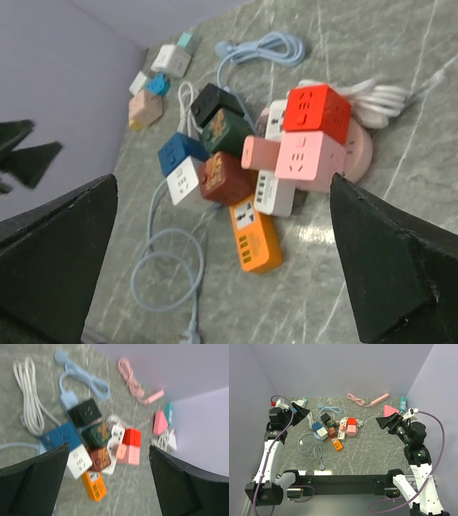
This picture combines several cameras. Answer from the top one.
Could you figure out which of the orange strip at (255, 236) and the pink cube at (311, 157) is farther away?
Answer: The orange strip is the more distant one.
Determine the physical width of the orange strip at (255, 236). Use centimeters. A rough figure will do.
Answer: I'd put it at 6 cm.
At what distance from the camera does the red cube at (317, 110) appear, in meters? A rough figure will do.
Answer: That's 0.44 m.
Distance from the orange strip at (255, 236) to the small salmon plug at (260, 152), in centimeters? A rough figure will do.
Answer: Roughly 12 cm in a straight line.
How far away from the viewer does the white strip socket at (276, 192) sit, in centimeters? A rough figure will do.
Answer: Its depth is about 49 cm.
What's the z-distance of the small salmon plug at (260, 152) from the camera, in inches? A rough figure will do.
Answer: It's about 19 in away.
